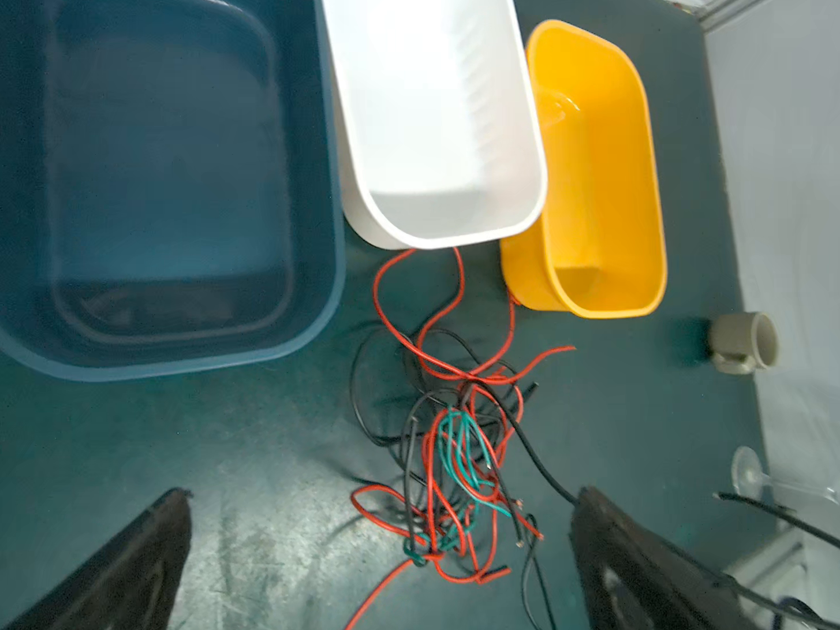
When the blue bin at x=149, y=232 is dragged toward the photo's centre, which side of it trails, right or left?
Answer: left
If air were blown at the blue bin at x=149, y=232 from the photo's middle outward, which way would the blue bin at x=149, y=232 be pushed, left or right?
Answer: left
